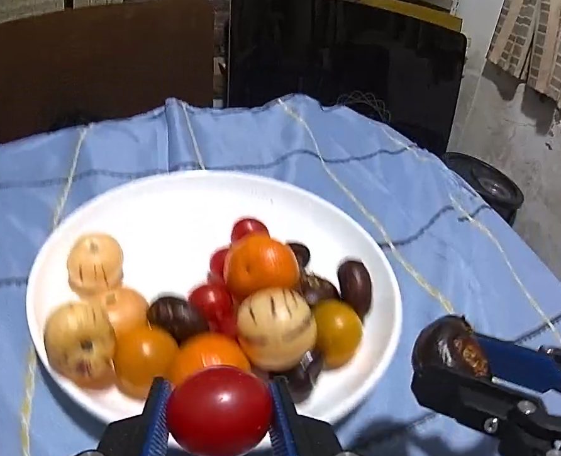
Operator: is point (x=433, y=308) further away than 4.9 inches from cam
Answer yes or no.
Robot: yes
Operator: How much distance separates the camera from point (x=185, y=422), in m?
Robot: 0.094
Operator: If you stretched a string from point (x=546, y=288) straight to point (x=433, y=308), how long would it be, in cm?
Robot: 18.2
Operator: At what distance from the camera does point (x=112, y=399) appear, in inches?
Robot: 6.9
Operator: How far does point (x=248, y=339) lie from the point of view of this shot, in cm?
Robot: 18.6
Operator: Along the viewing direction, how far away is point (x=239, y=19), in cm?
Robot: 105.7
